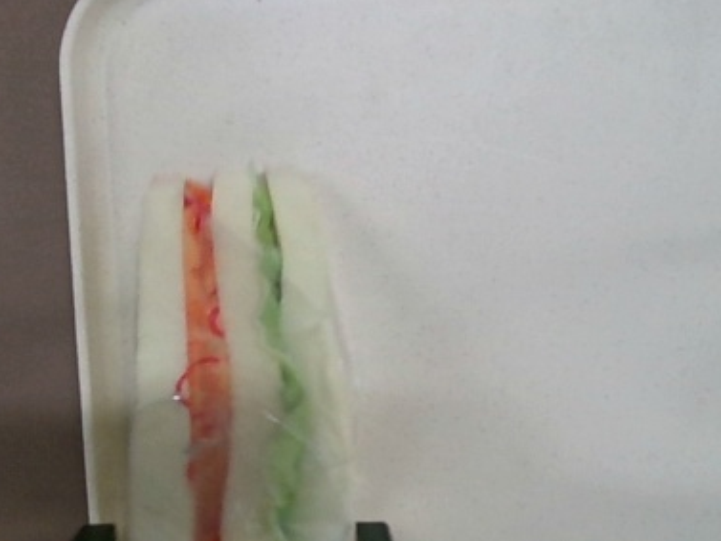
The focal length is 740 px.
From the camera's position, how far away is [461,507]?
234 millimetres

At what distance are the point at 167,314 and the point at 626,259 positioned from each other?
141 millimetres

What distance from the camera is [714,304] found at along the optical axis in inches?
9.28

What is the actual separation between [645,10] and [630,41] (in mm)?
10

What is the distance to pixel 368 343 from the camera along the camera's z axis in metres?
0.231

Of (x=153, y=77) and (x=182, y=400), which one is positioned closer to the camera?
(x=182, y=400)

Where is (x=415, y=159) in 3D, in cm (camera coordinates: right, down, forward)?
(1.7, -3.4, 23.1)

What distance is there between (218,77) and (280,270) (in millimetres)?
71

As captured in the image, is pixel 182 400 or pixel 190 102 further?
pixel 190 102

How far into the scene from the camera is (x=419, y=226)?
0.231 metres

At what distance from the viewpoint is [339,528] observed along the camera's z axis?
163 mm

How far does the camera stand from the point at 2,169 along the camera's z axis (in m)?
0.231

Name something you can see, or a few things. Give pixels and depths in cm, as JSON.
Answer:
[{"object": "sandwich", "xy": [236, 469], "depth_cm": 16.4}, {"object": "cream tray", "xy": [633, 218], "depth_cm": 23.4}]

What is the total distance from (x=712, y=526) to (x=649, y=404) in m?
0.045

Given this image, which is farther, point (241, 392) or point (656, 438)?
point (656, 438)

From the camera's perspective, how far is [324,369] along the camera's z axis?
0.590ft

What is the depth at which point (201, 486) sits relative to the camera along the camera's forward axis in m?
0.162

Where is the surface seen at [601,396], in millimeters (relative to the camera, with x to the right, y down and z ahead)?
(76, 40, 235)
